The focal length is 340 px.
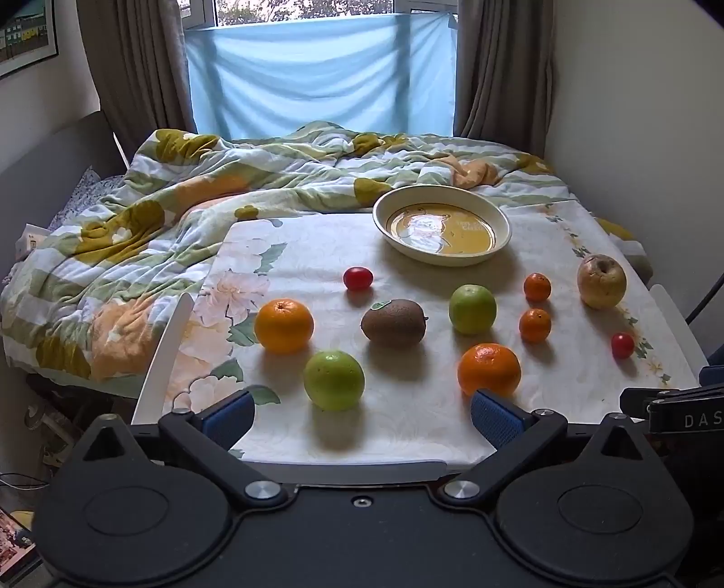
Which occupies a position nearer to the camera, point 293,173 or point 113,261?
point 113,261

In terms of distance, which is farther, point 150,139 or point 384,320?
point 150,139

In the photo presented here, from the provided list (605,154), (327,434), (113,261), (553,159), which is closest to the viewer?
(327,434)

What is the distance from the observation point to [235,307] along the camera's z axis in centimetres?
37.8

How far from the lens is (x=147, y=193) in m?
0.91

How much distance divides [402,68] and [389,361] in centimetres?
151.9

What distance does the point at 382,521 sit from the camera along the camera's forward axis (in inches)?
2.08

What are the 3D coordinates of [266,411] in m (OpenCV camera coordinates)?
(-0.087, 0.086, 0.288)

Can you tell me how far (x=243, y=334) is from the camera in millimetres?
350

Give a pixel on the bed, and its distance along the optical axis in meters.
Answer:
[136, 217], 0.821 meters

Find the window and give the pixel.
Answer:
(302, 9)

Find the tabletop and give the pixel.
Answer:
(407, 421)

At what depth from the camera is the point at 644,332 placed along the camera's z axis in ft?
1.08

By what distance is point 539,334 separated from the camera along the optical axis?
319mm

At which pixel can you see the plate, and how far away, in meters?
[498,213], 0.456 meters

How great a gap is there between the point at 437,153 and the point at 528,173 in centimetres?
34.2

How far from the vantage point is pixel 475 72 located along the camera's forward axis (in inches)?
44.95

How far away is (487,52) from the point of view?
1029 millimetres

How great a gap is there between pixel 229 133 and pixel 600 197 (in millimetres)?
1679

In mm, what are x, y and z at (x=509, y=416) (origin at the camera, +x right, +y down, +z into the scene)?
(51, 35, 106)

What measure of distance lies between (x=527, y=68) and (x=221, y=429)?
5.497 feet
